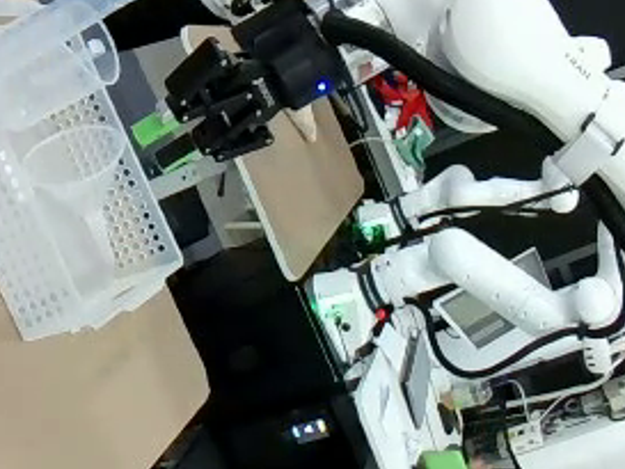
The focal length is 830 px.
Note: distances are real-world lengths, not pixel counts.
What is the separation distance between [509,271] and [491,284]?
0.050 meters

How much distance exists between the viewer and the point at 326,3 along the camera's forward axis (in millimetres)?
684

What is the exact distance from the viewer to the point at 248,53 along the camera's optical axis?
26.48 inches

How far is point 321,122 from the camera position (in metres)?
2.519

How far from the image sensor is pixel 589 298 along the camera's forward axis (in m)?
1.733

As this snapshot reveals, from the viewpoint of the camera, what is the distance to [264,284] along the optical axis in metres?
2.063

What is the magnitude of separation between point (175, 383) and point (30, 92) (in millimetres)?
350

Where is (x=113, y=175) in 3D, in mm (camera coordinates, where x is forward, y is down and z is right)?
(810, -60, -198)

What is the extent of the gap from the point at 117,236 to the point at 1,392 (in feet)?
0.917

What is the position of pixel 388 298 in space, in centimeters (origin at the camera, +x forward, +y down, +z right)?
(188.0, 14.5, 17.4)

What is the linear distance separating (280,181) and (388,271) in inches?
12.88

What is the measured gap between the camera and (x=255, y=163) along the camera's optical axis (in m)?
1.817

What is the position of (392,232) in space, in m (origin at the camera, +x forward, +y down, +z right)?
(2.685, -0.008, 0.262)

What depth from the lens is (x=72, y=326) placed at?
63.1cm

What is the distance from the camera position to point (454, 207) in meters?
2.552

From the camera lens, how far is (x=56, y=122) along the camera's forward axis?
812 mm

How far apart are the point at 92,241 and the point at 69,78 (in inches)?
7.24
